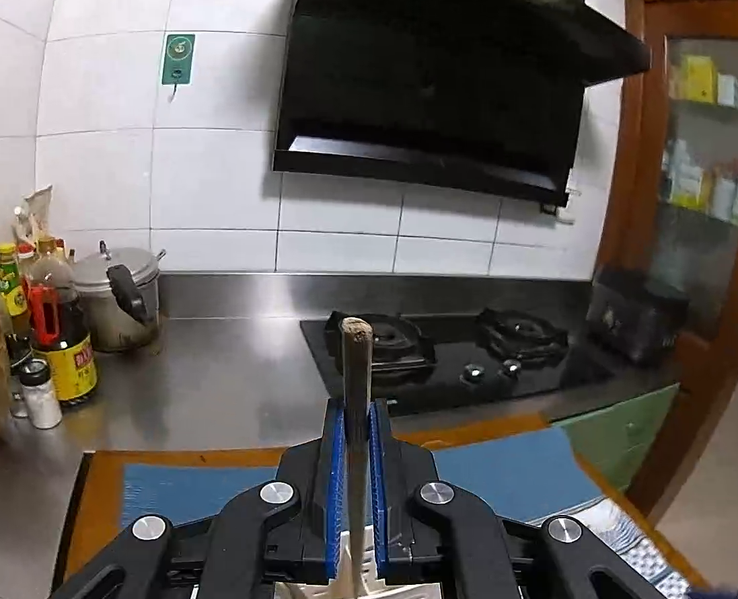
[request] Depth check: which is nearer the camera, the spot at pixel (227, 175) or the pot?
[reply] The pot
[request] Where in the image do you see a steel counter, and how far from the camera (in metres)?
[reply] (220, 370), 0.80m
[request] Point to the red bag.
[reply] I don't see any red bag in this image.
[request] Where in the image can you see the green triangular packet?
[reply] There isn't a green triangular packet in this view.
